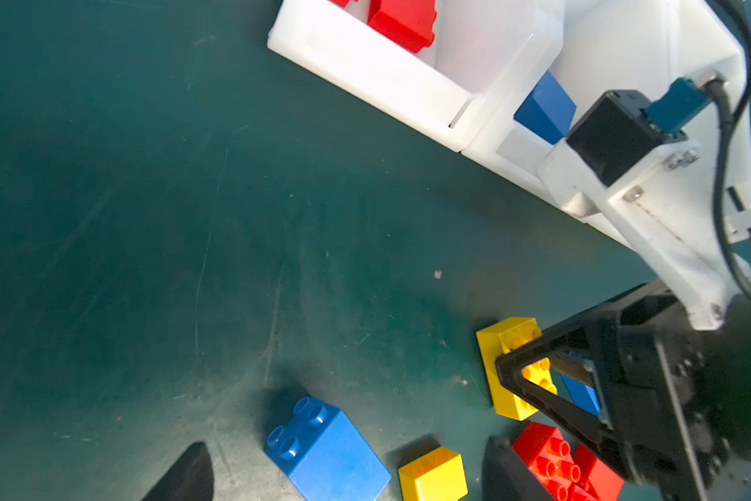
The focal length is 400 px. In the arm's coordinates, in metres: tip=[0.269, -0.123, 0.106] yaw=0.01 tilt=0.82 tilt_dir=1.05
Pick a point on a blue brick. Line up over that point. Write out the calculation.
Blue brick: at (327, 461)
Spot straight below the gripper: (246, 369)
Error right in the image ≈ 0.027 m
Error up in the image ≈ -0.031 m
Image right, in the arm's axes = (cos(yaw), sin(yaw)) = (cos(0.01), sin(0.01)) = (1.000, 0.010)
Image up, in the arm's axes = (-sin(yaw), cos(yaw)) = (-0.010, 1.000)
Move = error right × image right + error up × image up = 0.027 × (1.000, 0.010) + (-0.031) × (-0.010, 1.000) = (0.027, -0.031) m
New position = tip + move = (0.269, -0.123) + (0.027, -0.031) = (0.296, -0.154) m
Length of the move = √(0.027² + (-0.031)²) = 0.041 m
Lined up to begin with (within 0.02 m)? 0.041 ≥ 0.02, so no
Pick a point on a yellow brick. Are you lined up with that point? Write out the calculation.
Yellow brick: at (434, 485)
Spot straight below the gripper: (246, 369)
Error right in the image ≈ 0.093 m
Error up in the image ≈ -0.057 m
Image right, in the arm's axes = (cos(yaw), sin(yaw)) = (cos(0.01), sin(0.01)) = (1.000, 0.010)
Image up, in the arm's axes = (-sin(yaw), cos(yaw)) = (-0.010, 1.000)
Move = error right × image right + error up × image up = 0.093 × (1.000, 0.010) + (-0.057) × (-0.010, 1.000) = (0.094, -0.056) m
New position = tip + move = (0.269, -0.123) + (0.094, -0.056) = (0.363, -0.179) m
Length of the move = √(0.094² + (-0.056)²) = 0.109 m
Lined up (within 0.02 m)? 0.109 ≥ 0.02, so no
